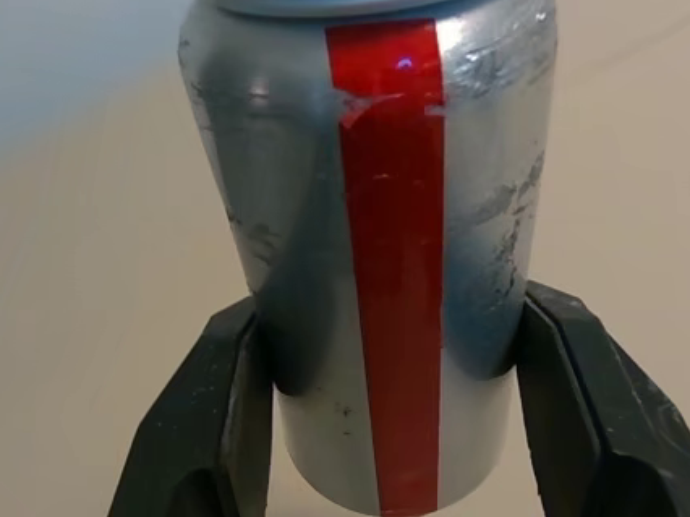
Along the camera's viewing axis, the bottle near column 381, row 219 is 7.9 cm out.
The spot at column 464, row 0 sits 6.9 cm from the camera.
Along the camera's viewing axis, the spot at column 407, row 321 is 9.0 cm out.
The distance between the camera and the spot at column 423, row 112 comes out to 7.1 cm.
The direct distance between the bottle near column 381, row 219 and the spot at column 407, row 321 works out to 1.8 cm.
